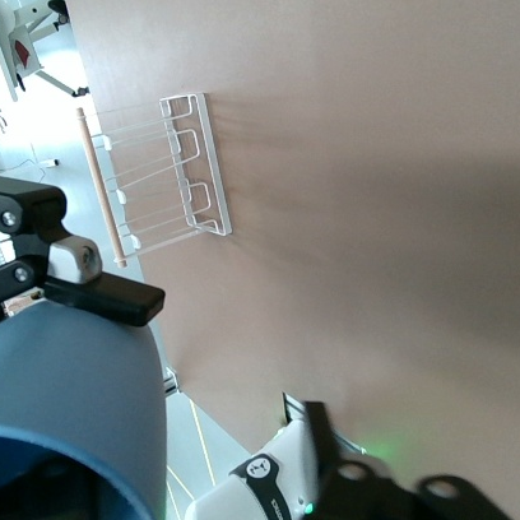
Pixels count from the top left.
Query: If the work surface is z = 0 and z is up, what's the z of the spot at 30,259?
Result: Measured up from the work surface, the spot at 30,259 is at 358 millimetres.
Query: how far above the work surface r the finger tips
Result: To bring its tips level with the work surface, the hand must descend 329 millimetres.
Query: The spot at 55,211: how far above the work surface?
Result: Relative to the work surface, the height of the spot at 55,211 is 341 millimetres.
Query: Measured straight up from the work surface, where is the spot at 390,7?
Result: Measured up from the work surface, the spot at 390,7 is at 0 millimetres.
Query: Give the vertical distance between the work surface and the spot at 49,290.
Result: Measured up from the work surface, the spot at 49,290 is at 357 millimetres.
